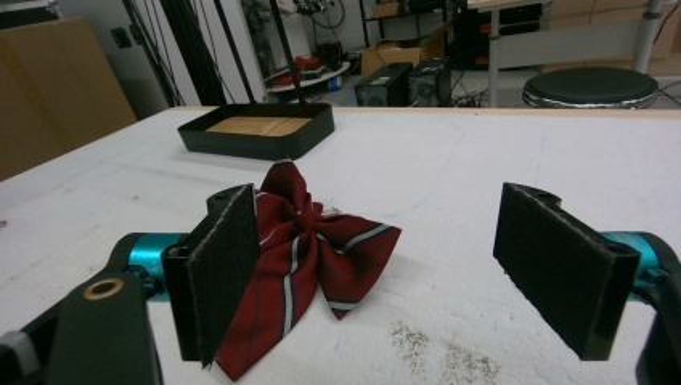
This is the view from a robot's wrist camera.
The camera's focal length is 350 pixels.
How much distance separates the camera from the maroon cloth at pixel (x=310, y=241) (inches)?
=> Approximately 8.5 in.
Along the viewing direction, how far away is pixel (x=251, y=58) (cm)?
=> Approximately 243.5 cm.
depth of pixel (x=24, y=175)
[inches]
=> Approximately 20.3 in.
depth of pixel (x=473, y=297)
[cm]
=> Approximately 18.5 cm.
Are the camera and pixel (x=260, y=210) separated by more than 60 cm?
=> No.
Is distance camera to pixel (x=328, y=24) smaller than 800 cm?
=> Yes.
